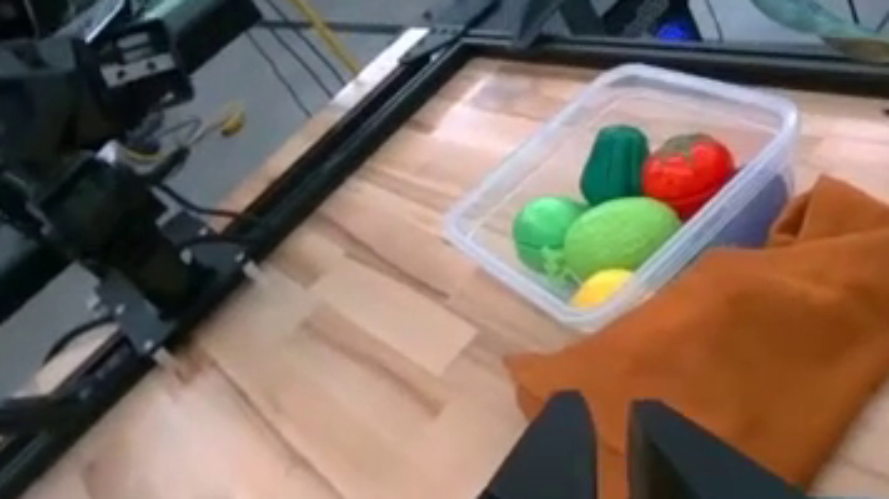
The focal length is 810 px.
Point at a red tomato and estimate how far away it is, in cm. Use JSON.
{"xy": [687, 170], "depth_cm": 46.6}
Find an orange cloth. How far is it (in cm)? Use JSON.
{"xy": [765, 345], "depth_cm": 36.1}
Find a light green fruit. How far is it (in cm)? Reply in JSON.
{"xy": [620, 233], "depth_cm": 45.8}
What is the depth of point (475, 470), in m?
0.454
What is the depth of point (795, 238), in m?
0.410
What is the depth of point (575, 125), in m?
0.532
